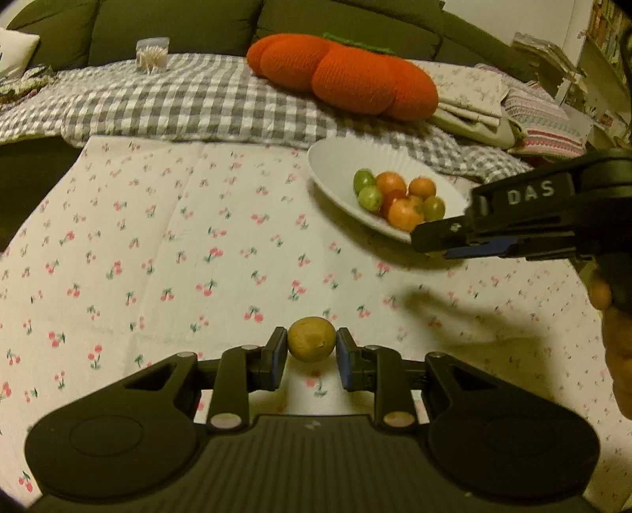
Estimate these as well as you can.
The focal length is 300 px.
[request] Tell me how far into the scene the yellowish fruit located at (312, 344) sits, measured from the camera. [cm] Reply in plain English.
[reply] Approximately 14.3 centimetres.
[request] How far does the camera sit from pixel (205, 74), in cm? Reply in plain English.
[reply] Depth: 41.5 centimetres.
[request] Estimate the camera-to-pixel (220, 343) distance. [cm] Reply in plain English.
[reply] The camera is 18.7 centimetres from pixel (220, 343).
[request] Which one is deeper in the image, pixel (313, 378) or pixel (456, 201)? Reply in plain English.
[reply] I'd go with pixel (456, 201).
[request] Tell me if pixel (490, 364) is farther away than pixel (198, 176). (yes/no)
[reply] No.
